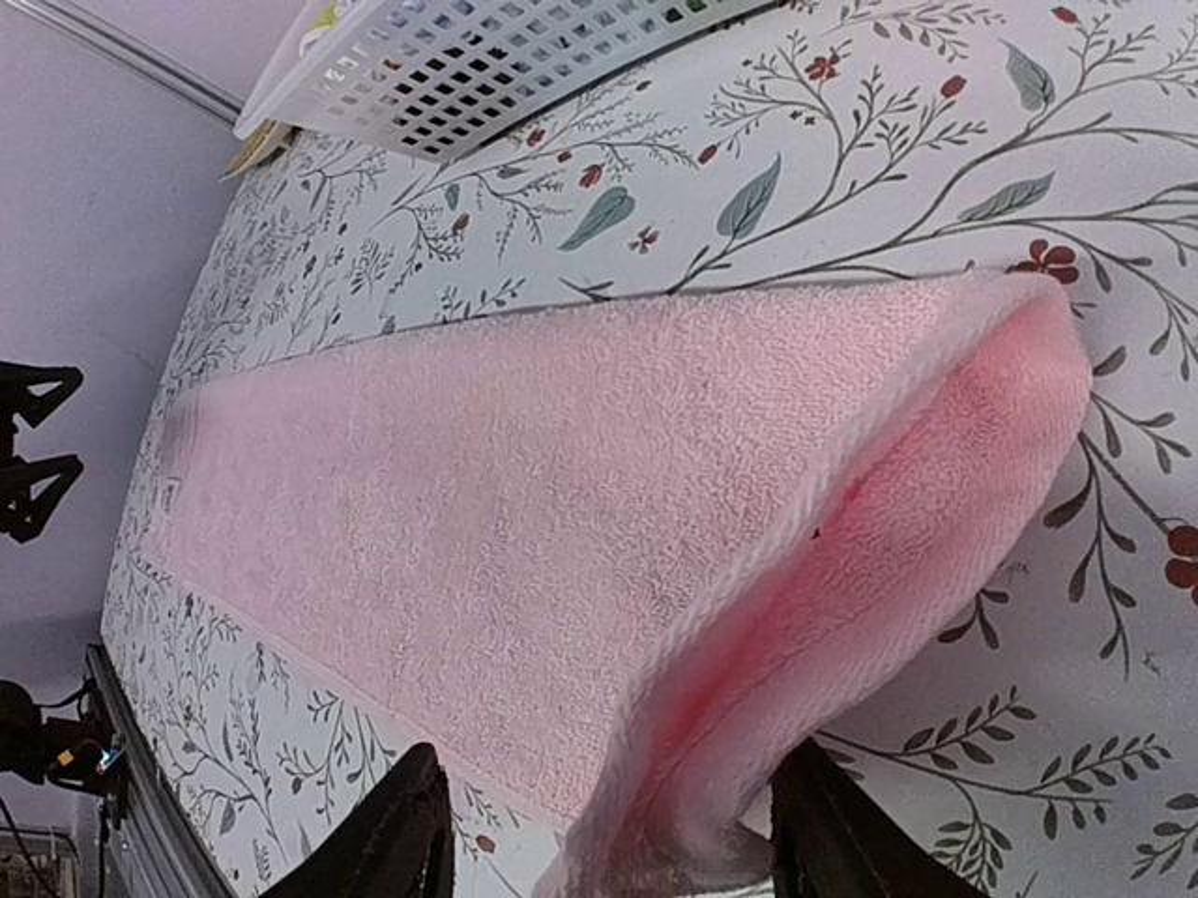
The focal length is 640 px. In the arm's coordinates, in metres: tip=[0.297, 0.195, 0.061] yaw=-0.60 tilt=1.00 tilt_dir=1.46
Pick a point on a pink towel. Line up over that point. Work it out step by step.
Pink towel: at (534, 528)
Spot straight below the gripper: (657, 763)
Gap right in the image ≈ -0.062 m
Gap up in the image ≈ 0.062 m
Image right, in the arm's axes = (cos(yaw), sin(yaw)) = (cos(-0.60), sin(-0.60)) = (0.825, -0.565)
Image up, in the arm's axes = (-sin(yaw), cos(yaw)) = (0.565, 0.825)
Move = gap right · image right + gap up · image up = -0.062 · (0.825, -0.565) + 0.062 · (0.565, 0.825) = (-0.016, 0.086) m
Target = tip + move = (0.297, 0.195) + (-0.016, 0.086) = (0.281, 0.281) m
Distance to move = √((-0.016)² + 0.086²) = 0.087 m
Lined up before moving (within 0.02 m)? 0.087 ≥ 0.02, so no
